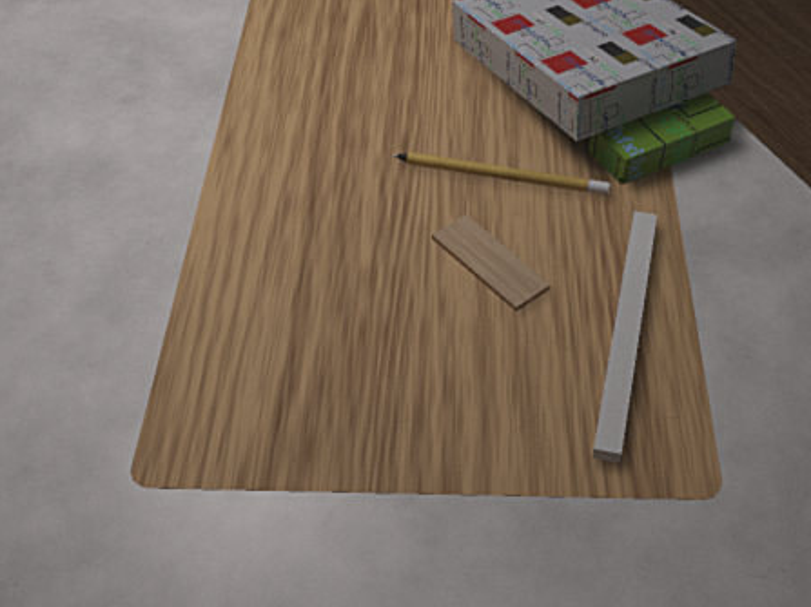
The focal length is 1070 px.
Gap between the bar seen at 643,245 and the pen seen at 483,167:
26mm
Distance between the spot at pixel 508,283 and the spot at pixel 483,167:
102mm
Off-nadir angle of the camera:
41 degrees
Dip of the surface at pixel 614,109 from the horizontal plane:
82 degrees
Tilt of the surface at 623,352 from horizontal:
0 degrees
